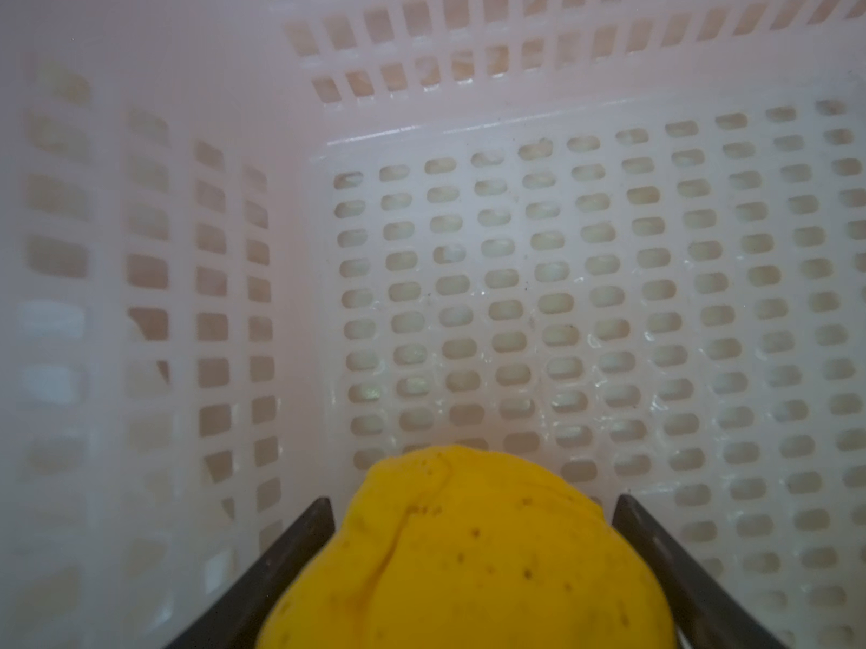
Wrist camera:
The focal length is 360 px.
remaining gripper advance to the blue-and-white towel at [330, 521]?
I can't see the blue-and-white towel here.
In the gripper's own coordinates, how far up or down is the basket at [295, 252] from its approach axis?
51 mm up in the tool frame.
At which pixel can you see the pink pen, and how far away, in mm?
I can't see the pink pen here.
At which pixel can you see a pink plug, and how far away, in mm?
I can't tell, because I don't see any pink plug.
